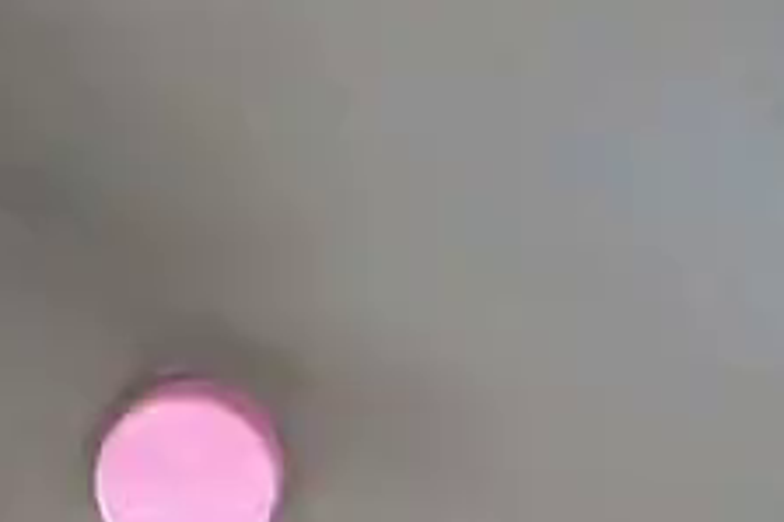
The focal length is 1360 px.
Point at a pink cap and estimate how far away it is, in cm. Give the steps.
Pixel: (190, 481)
Edges: (100, 449), (279, 509)
Size in pixels = sqrt((279 - 100)**2 + (509 - 449)**2) = 189 px
True size ~ 4.0 cm
Distance = focal length * true size / size in pixels = 1360 * 4.0 / 189 = 28.8 cm
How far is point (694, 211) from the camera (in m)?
0.294
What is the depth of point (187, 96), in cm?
29.1
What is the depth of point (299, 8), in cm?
29.0
